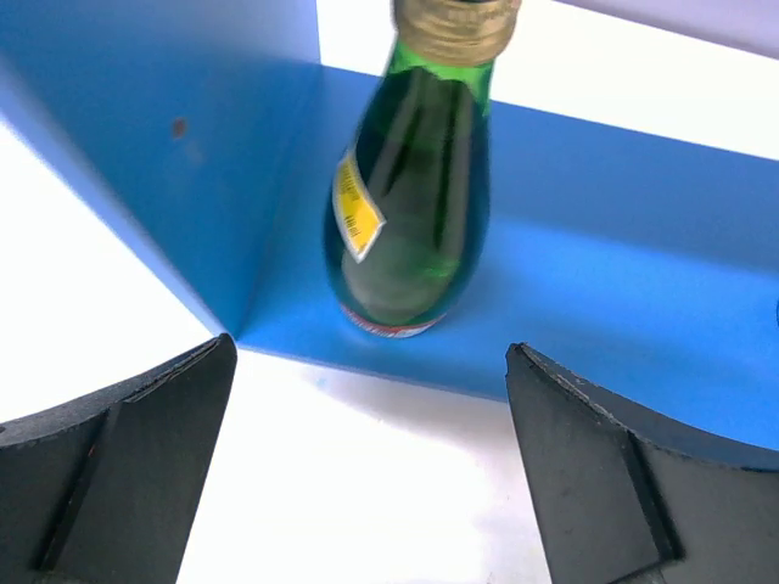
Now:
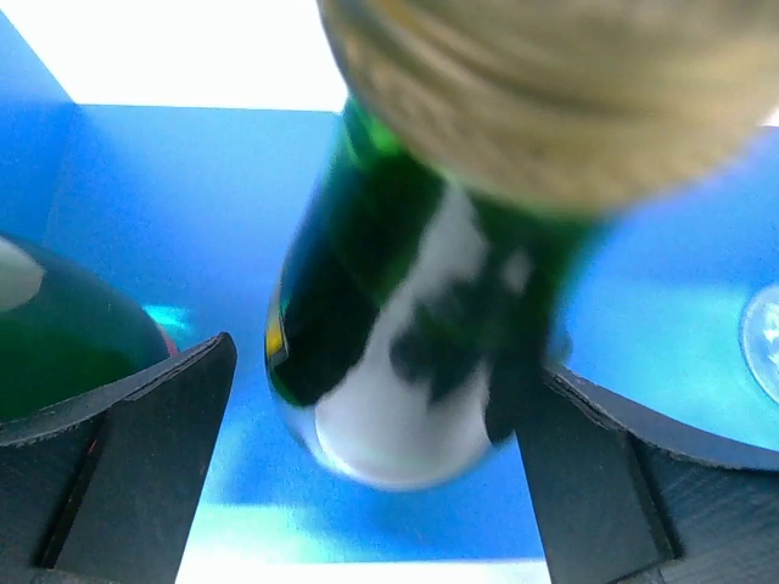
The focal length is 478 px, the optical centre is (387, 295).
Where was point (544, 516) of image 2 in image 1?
on the gripper
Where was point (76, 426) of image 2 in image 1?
on the gripper
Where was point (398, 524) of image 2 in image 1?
hidden
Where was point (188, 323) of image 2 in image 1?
hidden
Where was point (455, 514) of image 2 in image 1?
hidden
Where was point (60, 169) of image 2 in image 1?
[313, 101]
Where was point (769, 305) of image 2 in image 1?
out of view
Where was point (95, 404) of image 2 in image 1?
on the gripper
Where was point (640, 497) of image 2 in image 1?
on the gripper
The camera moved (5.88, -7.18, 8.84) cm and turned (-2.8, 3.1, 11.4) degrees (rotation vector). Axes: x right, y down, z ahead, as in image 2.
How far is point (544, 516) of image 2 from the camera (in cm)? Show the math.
In image 1: it moves with the camera, so can't triangulate
Depth ≈ 11.3 cm
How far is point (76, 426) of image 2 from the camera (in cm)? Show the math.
In image 1: it moves with the camera, so can't triangulate
Depth ≈ 7.9 cm
